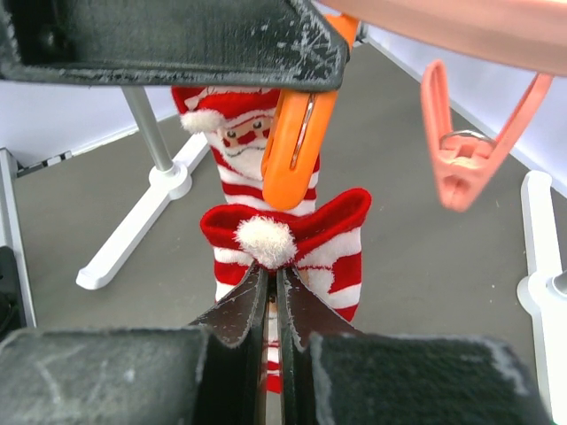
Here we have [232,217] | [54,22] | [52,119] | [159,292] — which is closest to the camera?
[54,22]

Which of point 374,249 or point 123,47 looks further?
point 374,249

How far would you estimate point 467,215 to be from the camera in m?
0.484

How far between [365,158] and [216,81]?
1.576ft

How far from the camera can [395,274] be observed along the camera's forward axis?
441 millimetres

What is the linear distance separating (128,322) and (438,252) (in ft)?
1.312

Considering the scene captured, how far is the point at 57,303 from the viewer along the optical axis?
43.1cm

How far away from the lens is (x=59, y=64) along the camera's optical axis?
0.083 metres

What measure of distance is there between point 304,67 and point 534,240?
0.473 metres

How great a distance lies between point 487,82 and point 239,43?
604 millimetres

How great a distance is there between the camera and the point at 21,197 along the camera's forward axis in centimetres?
52.6

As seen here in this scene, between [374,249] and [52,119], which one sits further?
[52,119]

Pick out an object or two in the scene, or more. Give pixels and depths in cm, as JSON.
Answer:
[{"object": "red-and-white striped sock", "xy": [310, 231], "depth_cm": 12.8}, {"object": "loose pink clip", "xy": [465, 150], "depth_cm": 10.7}]

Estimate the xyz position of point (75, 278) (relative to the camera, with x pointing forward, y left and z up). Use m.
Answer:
(0.448, 0.271, -0.082)

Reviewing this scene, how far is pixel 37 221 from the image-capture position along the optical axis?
1.639ft

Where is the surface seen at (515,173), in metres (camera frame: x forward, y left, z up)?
(0.522, -0.352, 0.063)

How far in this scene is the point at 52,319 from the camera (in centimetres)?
42.0

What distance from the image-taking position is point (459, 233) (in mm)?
470
